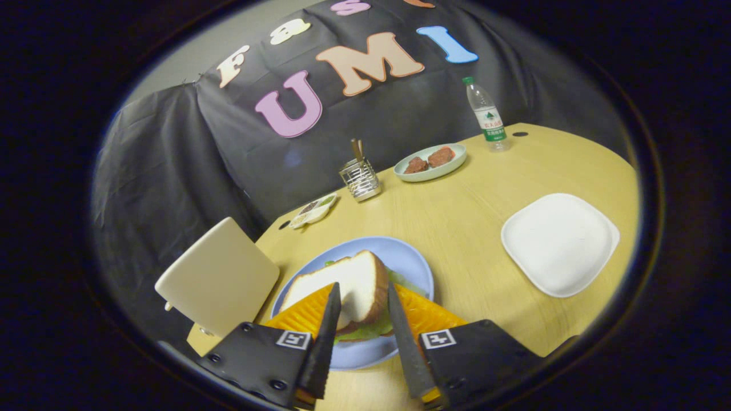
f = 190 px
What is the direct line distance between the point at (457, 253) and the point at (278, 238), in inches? 21.0 inches
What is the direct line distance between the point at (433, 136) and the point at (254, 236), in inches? 40.3 inches
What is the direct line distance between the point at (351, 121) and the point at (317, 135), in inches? 6.4 inches
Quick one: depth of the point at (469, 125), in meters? 0.624 meters
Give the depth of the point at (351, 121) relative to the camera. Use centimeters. 69.0 centimeters
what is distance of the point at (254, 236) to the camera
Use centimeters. 86.0 centimeters
